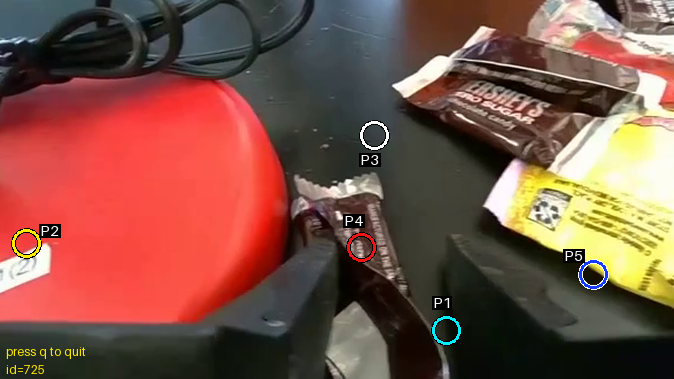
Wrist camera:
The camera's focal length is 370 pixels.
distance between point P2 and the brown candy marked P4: 3.5 in
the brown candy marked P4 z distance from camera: 4.1 in
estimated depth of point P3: 5.6 in
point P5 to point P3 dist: 3.3 in
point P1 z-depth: 4.0 in
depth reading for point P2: 3.9 in
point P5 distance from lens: 4.2 in
